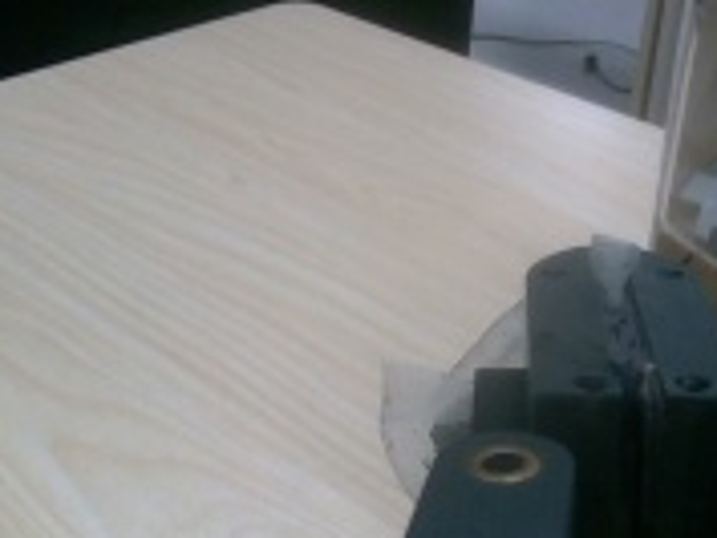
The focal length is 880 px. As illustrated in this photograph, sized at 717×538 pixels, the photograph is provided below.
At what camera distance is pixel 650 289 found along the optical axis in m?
0.10

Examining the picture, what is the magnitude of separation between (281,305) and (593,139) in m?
0.21

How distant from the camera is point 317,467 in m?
0.29

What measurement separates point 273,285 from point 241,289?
0.51 inches

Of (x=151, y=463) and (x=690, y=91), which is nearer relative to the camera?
(x=690, y=91)

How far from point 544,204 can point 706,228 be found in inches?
8.93

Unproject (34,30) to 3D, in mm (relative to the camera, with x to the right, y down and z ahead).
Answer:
(-349, -265, 1049)

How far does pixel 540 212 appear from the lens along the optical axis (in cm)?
41.4

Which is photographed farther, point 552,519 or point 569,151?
point 569,151

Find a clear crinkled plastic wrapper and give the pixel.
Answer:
(447, 382)

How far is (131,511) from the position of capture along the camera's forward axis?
0.29m

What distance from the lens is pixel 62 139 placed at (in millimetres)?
483

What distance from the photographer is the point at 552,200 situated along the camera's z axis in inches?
16.66

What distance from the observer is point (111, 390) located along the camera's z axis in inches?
12.97

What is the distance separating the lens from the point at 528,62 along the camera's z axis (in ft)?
6.66

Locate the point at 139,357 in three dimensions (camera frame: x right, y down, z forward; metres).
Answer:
(-0.078, 0.033, 0.343)

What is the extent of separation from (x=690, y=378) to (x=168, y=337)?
0.29 meters

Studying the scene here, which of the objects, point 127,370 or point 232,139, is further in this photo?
point 232,139
